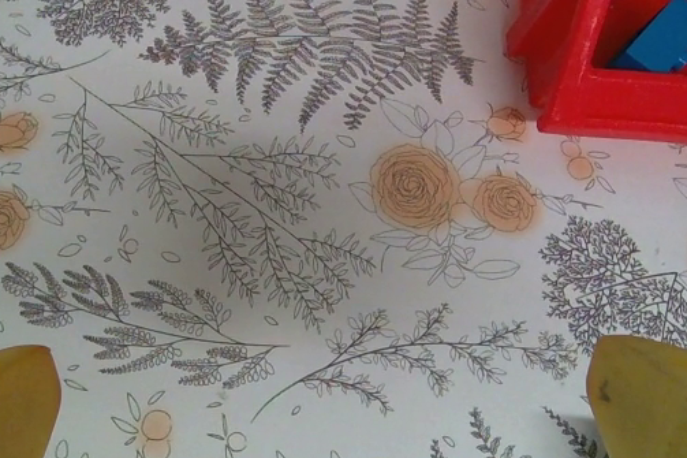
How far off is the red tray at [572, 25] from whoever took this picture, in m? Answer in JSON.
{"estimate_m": 0.20}
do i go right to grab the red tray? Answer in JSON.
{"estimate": true}
